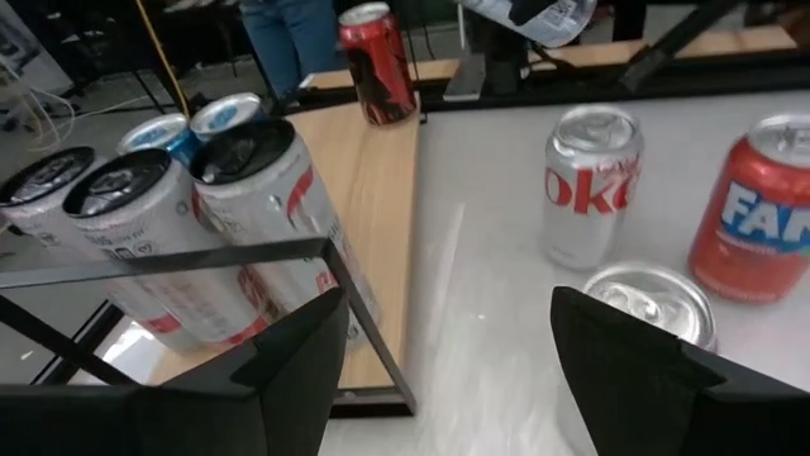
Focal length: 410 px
If a zoomed-in crop is centered on the silver Diet Coke can near (x=130, y=208) and I want it on the logo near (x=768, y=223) instead, which way do I slide the crop, right or left?

Right

Is the horizontal gap from the blue can near (x=165, y=133) to the right edge bigger than half the image width?

Yes

Would a block dropped immediately to the image-left of the blue can near (x=165, y=133) crowd the space between the blue can near (x=165, y=133) and the logo?

No

If they were exactly equal in size, which would fill more of the frame: the blue can near (x=165, y=133) or the silver Diet Coke can near (x=130, y=208)?

The silver Diet Coke can

If this photo were cut into a left photo and a right photo, which one, left or right, would the silver Diet Coke can near (x=130, y=208) mostly be missing from?

Right

